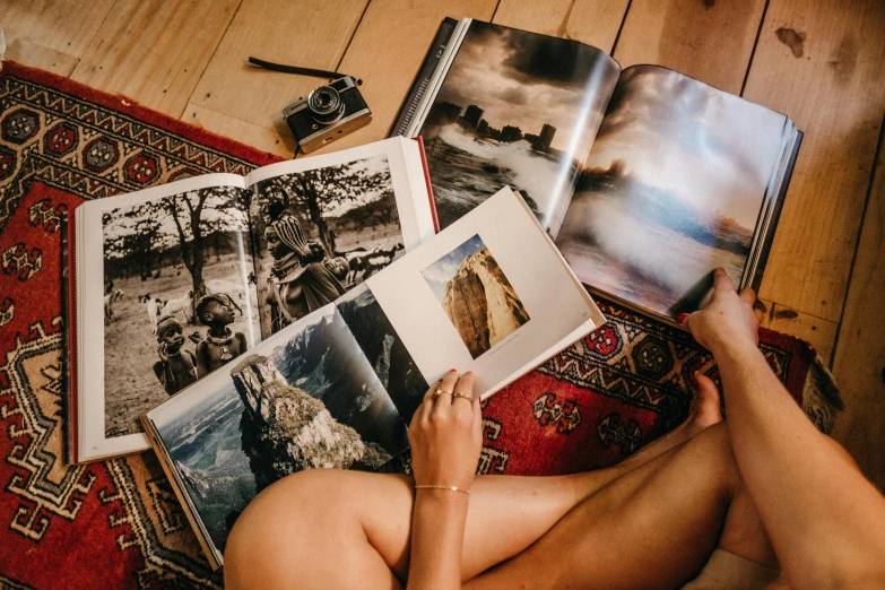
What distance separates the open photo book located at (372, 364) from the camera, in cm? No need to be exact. From where the picture was taken, the open photo book located at (372, 364) is about 82 cm away.
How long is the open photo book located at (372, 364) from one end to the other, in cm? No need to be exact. From one end to the other, the open photo book located at (372, 364) is roughly 55 cm.
